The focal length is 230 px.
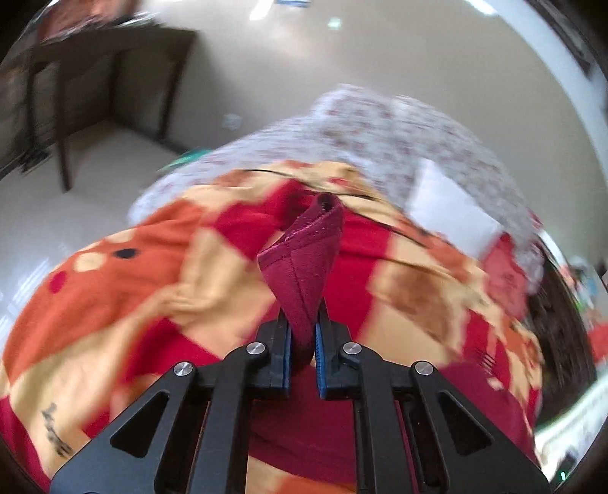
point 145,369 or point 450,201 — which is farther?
point 450,201

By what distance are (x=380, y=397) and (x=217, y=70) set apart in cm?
143.7

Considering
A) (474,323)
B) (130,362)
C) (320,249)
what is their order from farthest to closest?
(474,323) → (130,362) → (320,249)

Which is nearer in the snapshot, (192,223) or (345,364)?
(345,364)

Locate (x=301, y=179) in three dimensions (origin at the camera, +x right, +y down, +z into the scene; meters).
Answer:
(0.001, -0.131, 0.431)

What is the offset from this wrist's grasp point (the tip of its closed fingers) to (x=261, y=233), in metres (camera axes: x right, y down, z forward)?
(-0.042, -0.051, 0.117)

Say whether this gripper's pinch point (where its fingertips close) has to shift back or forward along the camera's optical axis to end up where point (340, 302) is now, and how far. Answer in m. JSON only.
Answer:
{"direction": "forward", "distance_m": 0.108}

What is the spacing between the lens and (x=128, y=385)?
0.118 m

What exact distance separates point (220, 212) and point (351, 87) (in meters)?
0.765

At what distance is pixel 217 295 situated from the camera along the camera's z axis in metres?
0.215

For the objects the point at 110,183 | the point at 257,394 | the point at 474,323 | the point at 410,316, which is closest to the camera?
the point at 257,394

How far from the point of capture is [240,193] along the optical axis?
0.281 metres

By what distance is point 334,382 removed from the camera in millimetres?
64

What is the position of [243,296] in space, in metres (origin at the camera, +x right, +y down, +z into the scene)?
(-0.057, 0.048, 0.223)

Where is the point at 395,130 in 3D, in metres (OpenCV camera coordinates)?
(0.325, -0.406, 0.687)

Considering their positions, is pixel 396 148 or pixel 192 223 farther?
pixel 396 148

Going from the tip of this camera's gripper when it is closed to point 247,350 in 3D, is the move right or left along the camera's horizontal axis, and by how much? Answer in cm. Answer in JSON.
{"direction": "left", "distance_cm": 1.8}

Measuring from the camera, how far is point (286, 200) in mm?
339

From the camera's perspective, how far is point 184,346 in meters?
0.168

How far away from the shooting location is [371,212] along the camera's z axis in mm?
417

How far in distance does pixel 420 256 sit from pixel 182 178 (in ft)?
1.451

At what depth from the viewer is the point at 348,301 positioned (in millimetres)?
241

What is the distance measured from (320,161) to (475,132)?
824 mm

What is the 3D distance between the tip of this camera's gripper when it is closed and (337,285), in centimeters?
12.4

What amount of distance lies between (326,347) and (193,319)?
0.157 metres

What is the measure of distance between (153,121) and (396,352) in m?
1.755

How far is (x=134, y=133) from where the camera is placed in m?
1.232
